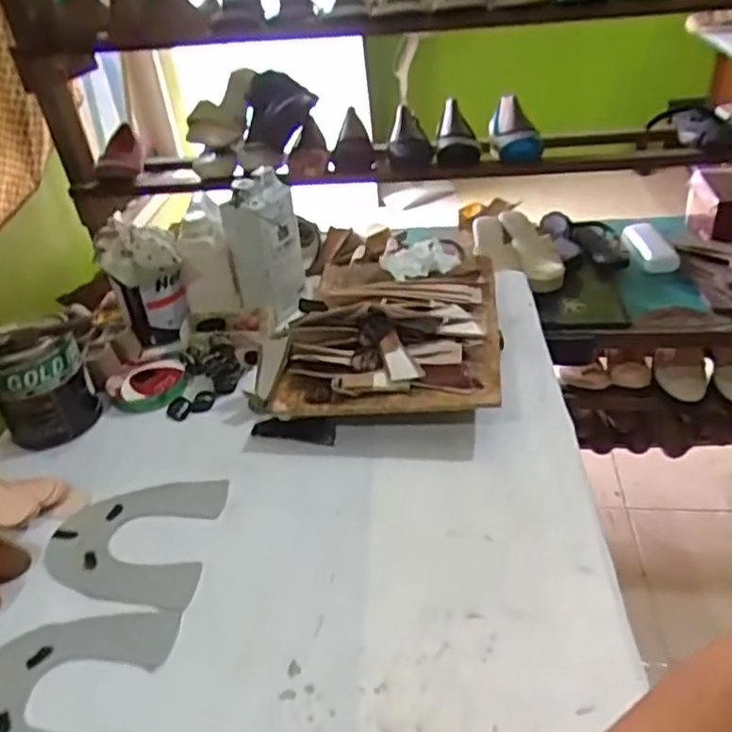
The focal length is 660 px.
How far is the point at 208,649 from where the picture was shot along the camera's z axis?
1.832ft

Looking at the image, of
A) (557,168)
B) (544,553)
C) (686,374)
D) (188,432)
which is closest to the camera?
(544,553)

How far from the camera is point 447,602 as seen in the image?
0.58m

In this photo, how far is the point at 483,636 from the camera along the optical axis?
21.65 inches

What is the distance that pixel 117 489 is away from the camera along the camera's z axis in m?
0.72

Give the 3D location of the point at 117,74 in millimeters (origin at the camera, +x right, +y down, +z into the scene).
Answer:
(-884, -1039, 2354)

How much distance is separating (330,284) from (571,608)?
0.61 m

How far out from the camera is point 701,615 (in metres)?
1.36

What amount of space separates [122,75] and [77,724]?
2.37 meters

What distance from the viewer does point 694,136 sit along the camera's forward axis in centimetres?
106.6

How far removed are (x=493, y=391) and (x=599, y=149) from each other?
0.72 m

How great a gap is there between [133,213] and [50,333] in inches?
55.01

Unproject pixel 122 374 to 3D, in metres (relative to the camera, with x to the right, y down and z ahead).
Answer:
(-0.325, 0.012, 0.883)

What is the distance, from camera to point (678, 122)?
114.2cm

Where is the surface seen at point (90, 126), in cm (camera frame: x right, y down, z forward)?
(-95.9, -83.1, 230.0)

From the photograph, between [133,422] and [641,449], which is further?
[641,449]

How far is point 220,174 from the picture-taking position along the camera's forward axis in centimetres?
120.6

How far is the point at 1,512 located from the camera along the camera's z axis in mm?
680

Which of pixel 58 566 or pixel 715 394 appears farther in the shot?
pixel 715 394

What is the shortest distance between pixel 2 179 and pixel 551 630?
4.964 ft

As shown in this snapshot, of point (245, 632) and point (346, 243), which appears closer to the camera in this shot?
point (245, 632)

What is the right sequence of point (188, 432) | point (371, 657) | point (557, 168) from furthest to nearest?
point (557, 168) > point (188, 432) > point (371, 657)

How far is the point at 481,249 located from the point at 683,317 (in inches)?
14.94
